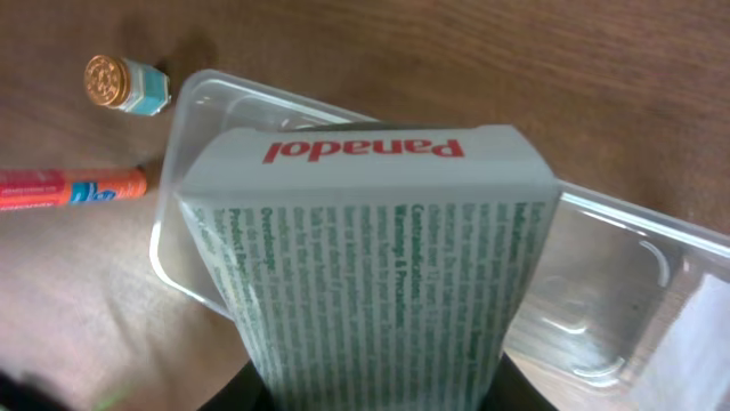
1. So how far away from us is the point at (542, 357) in this picture in cm?
26.1 cm
2. Tell me how far into the scene the point at (106, 386) sits, measured from the camera. In cm, please.
39.8 cm
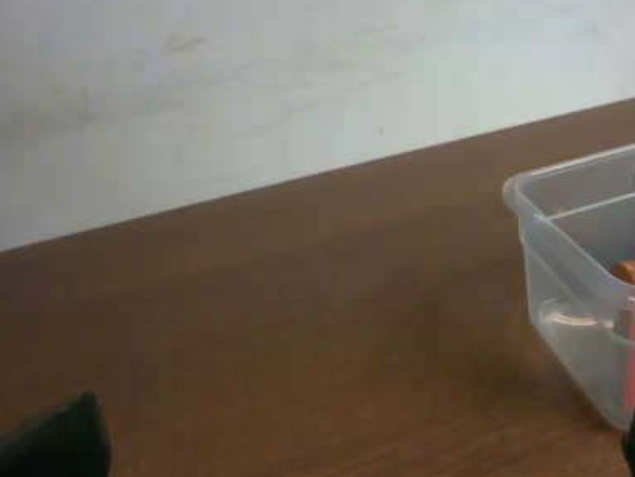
3. So how far away from us is the point at (562, 446) in this picture in cm?
26.9 cm
4. Tell me how far into the scene the point at (110, 434) sits, measured from the camera. In cm, please.
35.6 cm
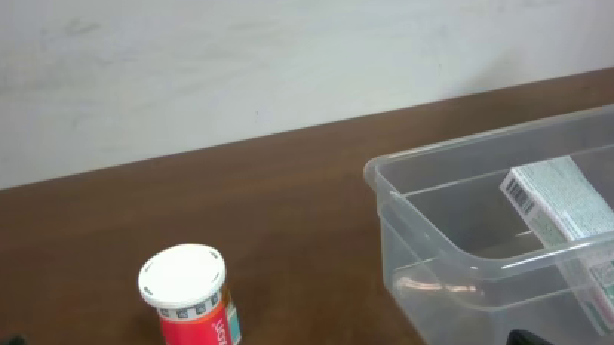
5. So how far away from us is the point at (507, 59) in this picture in cm?
72.1 cm
6. Tell me how far into the scene the point at (521, 221) sits, measured from the camera. In cm, please.
39.9 cm
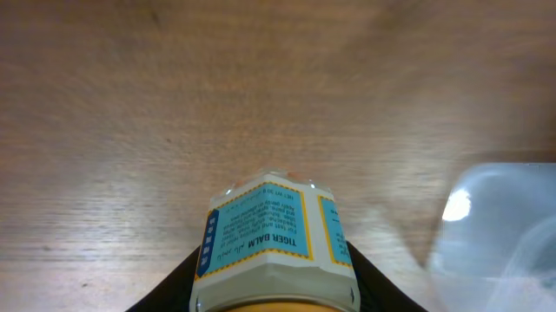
7. So how far away from us is the point at (274, 74) in this picture in cm?
16.5 cm
8. Tell me how far into the scene the point at (460, 57) sits, measured from the camera. In cm, please.
16.3 cm
